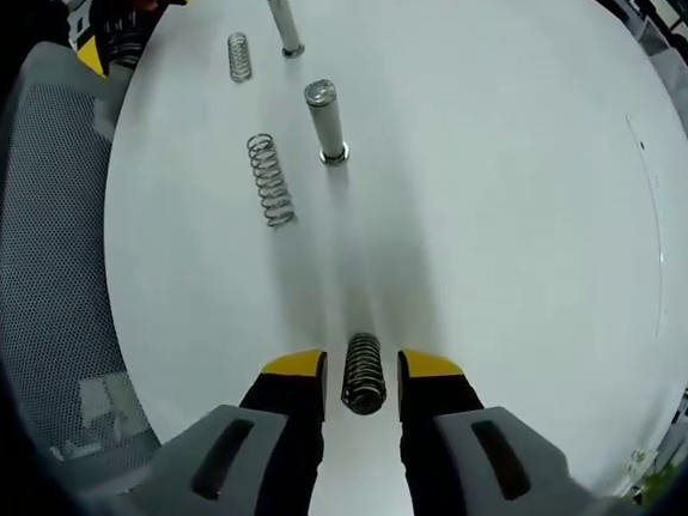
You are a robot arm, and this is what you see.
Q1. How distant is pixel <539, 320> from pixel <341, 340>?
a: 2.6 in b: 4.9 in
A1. b: 4.9 in

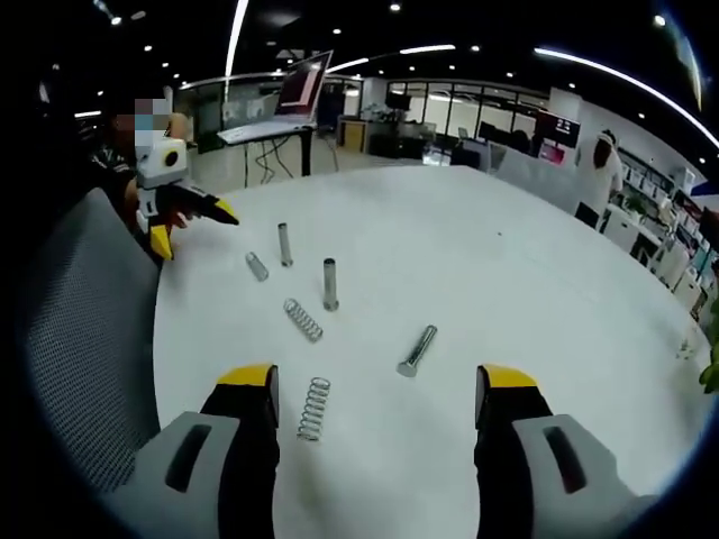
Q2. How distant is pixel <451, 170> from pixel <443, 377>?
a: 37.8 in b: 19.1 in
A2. a: 37.8 in

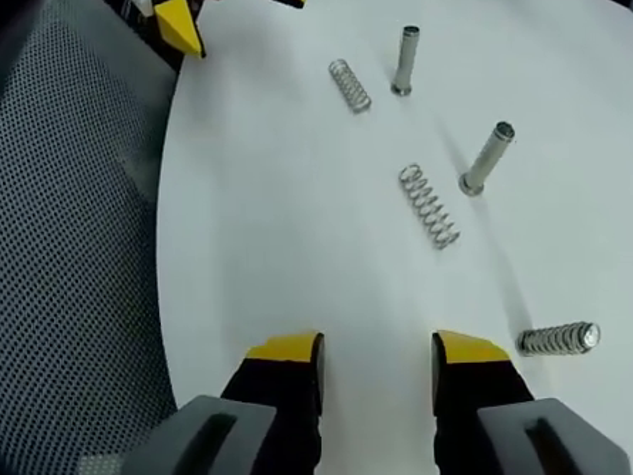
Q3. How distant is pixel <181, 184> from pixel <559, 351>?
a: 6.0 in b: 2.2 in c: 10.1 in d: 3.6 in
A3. c: 10.1 in

